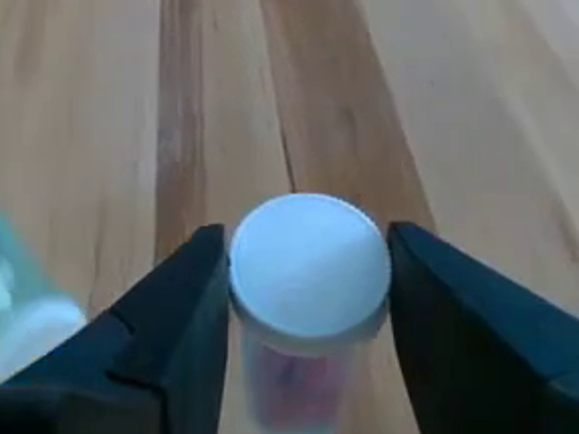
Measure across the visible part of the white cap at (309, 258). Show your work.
True size ≈ 2.6 cm
Edges: (309, 194), (309, 352)
Apparent size = 352 - 194 = 158 px
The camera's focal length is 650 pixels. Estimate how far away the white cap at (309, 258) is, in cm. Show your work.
Distance from the camera = focal length · true size / apparent size = 650 · 2.6 / 158 = 10.7 cm
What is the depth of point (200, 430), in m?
0.078
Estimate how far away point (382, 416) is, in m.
0.163
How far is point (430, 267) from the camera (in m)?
0.086
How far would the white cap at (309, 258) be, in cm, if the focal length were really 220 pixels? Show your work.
Distance from the camera = focal length · true size / apparent size = 220 · 2.6 / 158 = 3.6 cm
